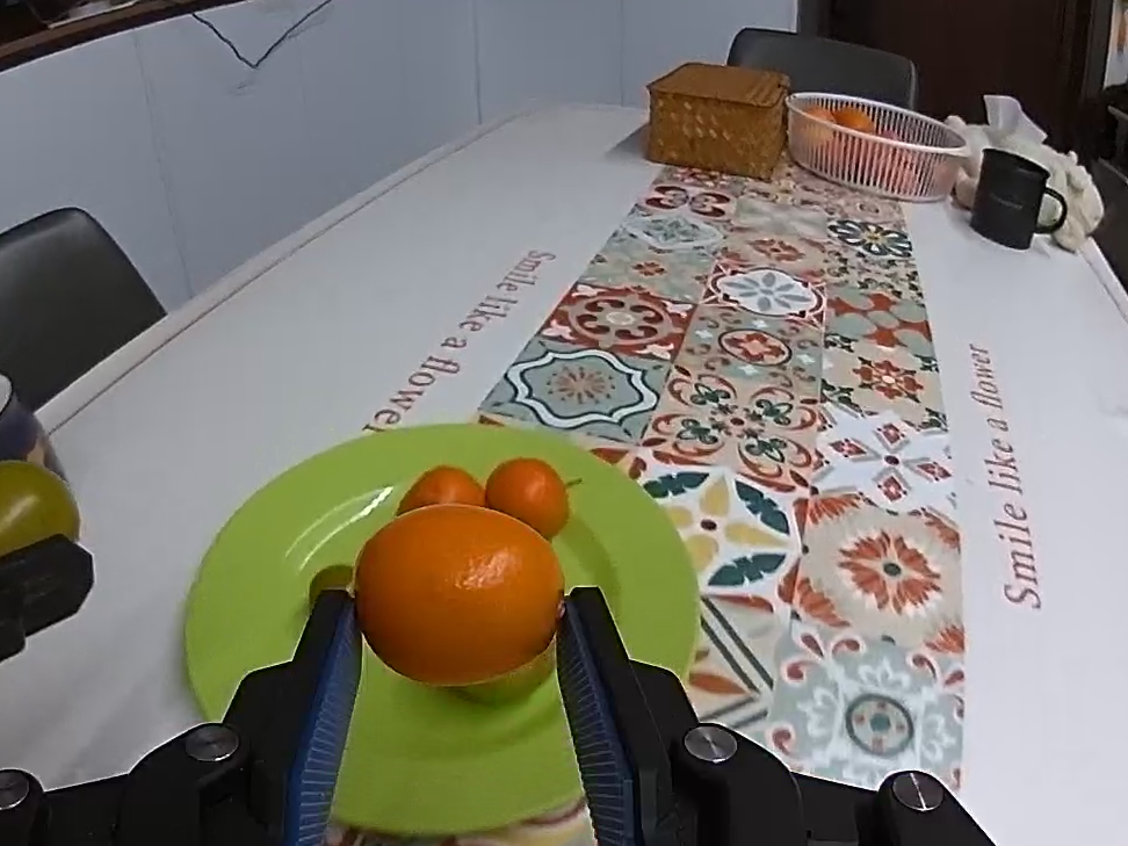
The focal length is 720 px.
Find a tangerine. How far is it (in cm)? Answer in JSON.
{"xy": [521, 489], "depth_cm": 31.8}
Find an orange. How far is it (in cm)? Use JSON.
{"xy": [457, 588], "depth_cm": 10.7}
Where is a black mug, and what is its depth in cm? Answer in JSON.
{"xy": [1012, 185], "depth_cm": 58.9}
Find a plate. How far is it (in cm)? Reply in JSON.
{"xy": [432, 761], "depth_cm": 24.2}
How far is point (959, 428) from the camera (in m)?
0.386
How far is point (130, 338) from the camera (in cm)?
57.5
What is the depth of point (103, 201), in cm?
98.7
